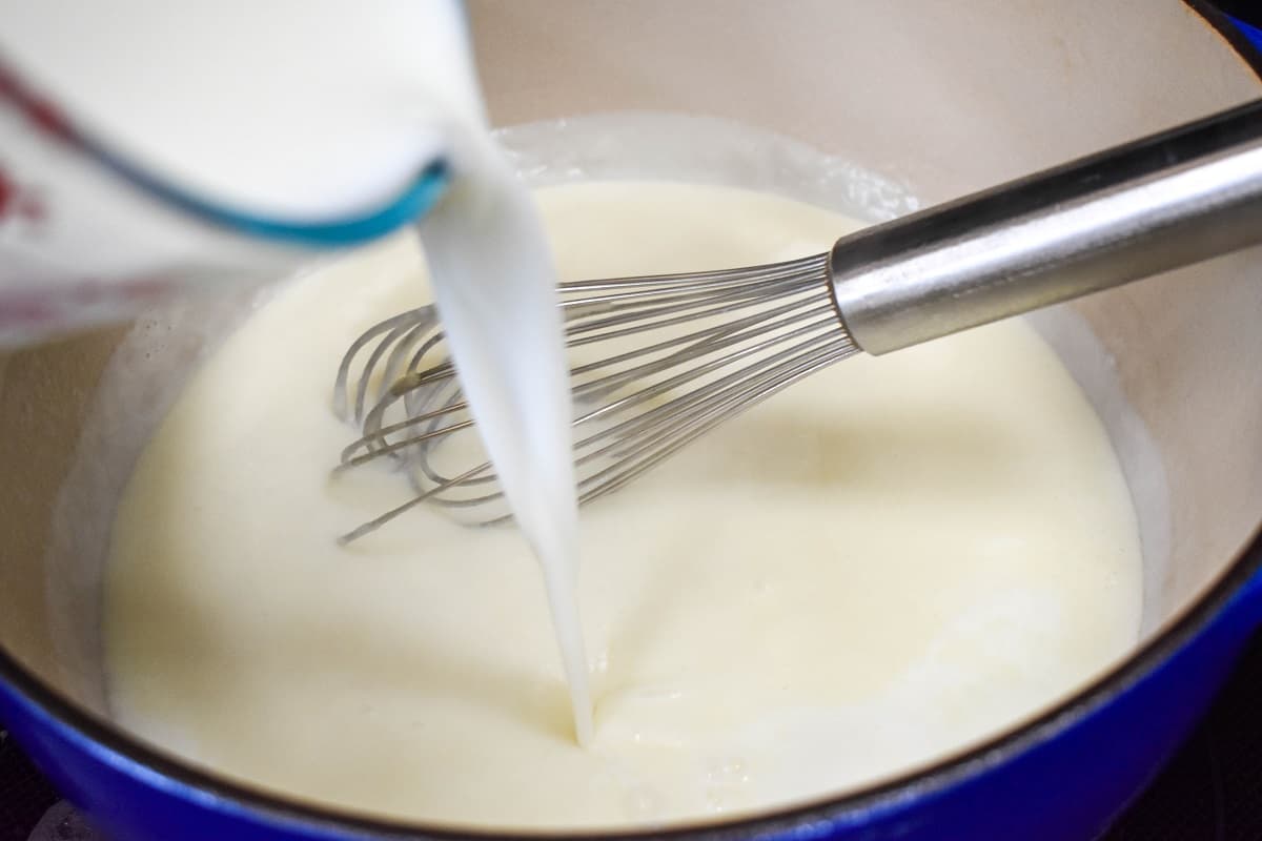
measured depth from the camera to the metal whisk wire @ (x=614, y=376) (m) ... 0.398
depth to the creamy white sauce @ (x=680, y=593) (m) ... 0.387
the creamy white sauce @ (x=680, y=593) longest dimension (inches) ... 8.5
